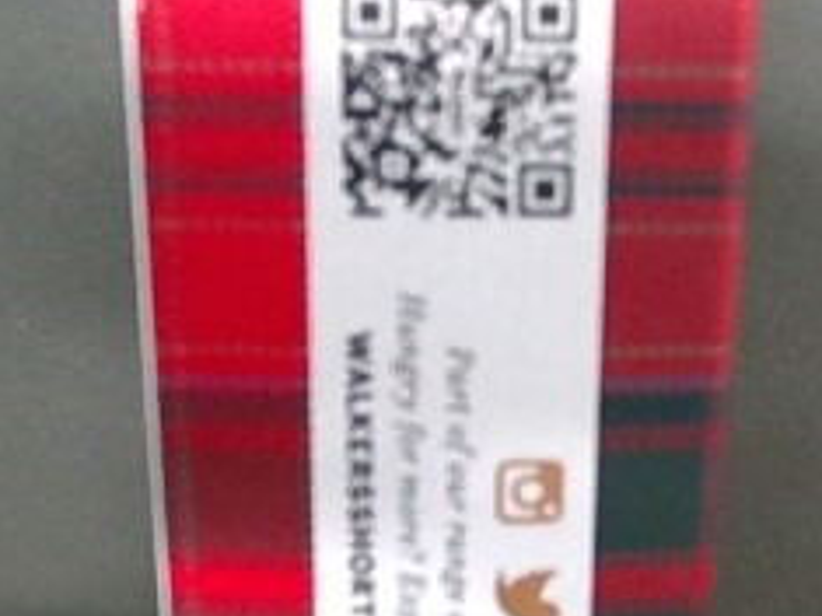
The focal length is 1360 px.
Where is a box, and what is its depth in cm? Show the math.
Location: (428, 295)
Edges: (155, 412), (722, 412)
Size in the image = 722 − 155 = 567 px
Physical size ≈ 4.2 cm
Distance = focal length × physical size ÷ size in the image = 1360 × 4.2 ÷ 567 = 10.1 cm
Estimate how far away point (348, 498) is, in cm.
10.1
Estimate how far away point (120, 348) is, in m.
0.19
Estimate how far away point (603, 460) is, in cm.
10.0
